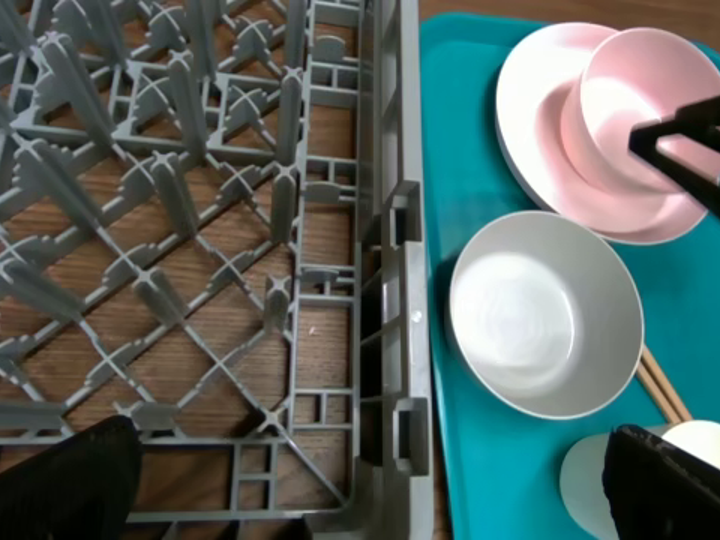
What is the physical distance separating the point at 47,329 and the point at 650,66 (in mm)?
434

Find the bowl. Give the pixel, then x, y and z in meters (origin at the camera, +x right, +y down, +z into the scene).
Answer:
[545,312], at (0.122, 0.028, 0.317)

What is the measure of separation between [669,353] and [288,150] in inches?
11.56

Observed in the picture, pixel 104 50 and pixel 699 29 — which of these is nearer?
pixel 104 50

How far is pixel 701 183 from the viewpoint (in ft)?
0.802

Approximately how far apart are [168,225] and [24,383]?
11.1cm

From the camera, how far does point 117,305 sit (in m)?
0.275

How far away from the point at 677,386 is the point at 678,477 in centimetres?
31.1

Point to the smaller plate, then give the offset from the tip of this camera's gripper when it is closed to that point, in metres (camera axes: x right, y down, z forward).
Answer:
(534, 101), offset (0.132, -0.163, 0.272)

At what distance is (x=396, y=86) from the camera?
0.241 meters

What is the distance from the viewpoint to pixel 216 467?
0.848 ft

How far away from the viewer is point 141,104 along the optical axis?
288mm

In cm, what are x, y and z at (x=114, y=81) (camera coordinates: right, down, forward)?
(-14.7, -11.3, 29.6)

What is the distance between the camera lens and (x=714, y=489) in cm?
6.6

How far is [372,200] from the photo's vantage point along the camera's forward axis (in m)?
0.269

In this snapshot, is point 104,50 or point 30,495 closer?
point 30,495

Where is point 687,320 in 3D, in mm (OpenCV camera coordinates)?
(239, 37, 345)

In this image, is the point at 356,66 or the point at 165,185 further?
the point at 356,66

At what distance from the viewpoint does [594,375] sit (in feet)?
0.943
